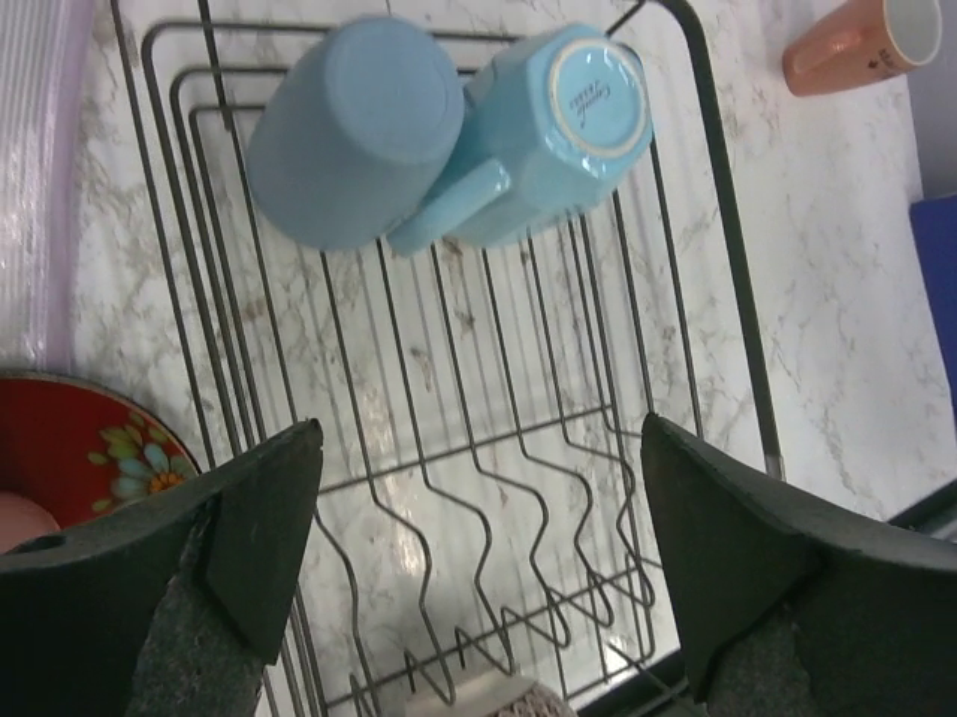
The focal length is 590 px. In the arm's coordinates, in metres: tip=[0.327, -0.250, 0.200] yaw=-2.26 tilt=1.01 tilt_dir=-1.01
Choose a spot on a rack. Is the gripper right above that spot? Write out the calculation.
Rack: pixel (480, 387)
Going straight down, the gripper lands at: (332, 413)
Offset right in the picture ≈ 0.089 m
Offset up in the picture ≈ 0.014 m
Picture right, in the arm's axes = (cos(yaw), sin(yaw)) = (cos(-2.26), sin(-2.26)) = (-0.636, -0.772)
Picture up, in the arm's axes = (-sin(yaw), cos(yaw)) = (0.772, -0.636)
Move = offset right × picture right + offset up × picture up = 0.089 × (-0.636, -0.772) + 0.014 × (0.772, -0.636) = (-0.046, -0.078) m
Target = tip + move = (0.327, -0.250) + (-0.046, -0.078) = (0.281, -0.328) m
Distance to move = √((-0.046)² + (-0.078)²) = 0.091 m
Lined up (within 0.02 m)? 0.091 ≥ 0.02, so no
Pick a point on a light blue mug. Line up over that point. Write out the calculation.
Light blue mug: pixel (557, 127)
Going straight down, the gripper lands at: (332, 413)
Offset right in the picture ≈ 0.055 m
Offset up in the picture ≈ 0.110 m
Picture right, in the arm's axes = (cos(yaw), sin(yaw)) = (cos(-2.26), sin(-2.26)) = (-0.636, -0.772)
Picture up, in the arm's axes = (-sin(yaw), cos(yaw)) = (0.772, -0.636)
Move = offset right × picture right + offset up × picture up = 0.055 × (-0.636, -0.772) + 0.110 × (0.772, -0.636) = (0.050, -0.112) m
Target = tip + move = (0.327, -0.250) + (0.050, -0.112) = (0.377, -0.362) m
Distance to move = √(0.050² + (-0.112)²) = 0.123 m
Lined up already (within 0.02 m)? 0.123 ≥ 0.02, so no
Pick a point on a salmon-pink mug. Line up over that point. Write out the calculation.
Salmon-pink mug: pixel (872, 41)
Going straight down, the gripper lands at: (332, 413)
Offset right in the picture ≈ 0.351 m
Offset up in the picture ≈ 0.254 m
Picture right, in the arm's axes = (cos(yaw), sin(yaw)) = (cos(-2.26), sin(-2.26)) = (-0.636, -0.772)
Picture up, in the arm's axes = (-sin(yaw), cos(yaw)) = (0.772, -0.636)
Move = offset right × picture right + offset up × picture up = 0.351 × (-0.636, -0.772) + 0.254 × (0.772, -0.636) = (-0.027, -0.433) m
Target = tip + move = (0.327, -0.250) + (-0.027, -0.433) = (0.300, -0.683) m
Distance to move = √((-0.027)² + (-0.433)²) = 0.434 m
Lined up already (within 0.02 m)? 0.434 ≥ 0.02, so no
